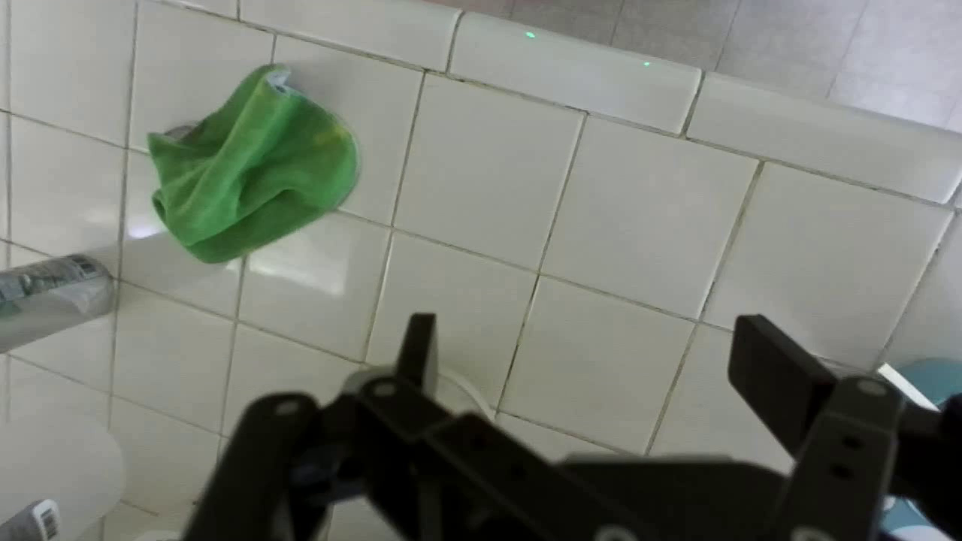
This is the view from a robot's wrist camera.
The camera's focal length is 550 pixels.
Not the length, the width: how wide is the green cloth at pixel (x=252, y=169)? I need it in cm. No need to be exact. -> About 10 cm
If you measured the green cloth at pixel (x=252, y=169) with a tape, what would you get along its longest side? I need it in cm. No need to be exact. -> About 14 cm
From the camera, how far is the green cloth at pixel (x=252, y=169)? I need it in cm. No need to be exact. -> About 40 cm
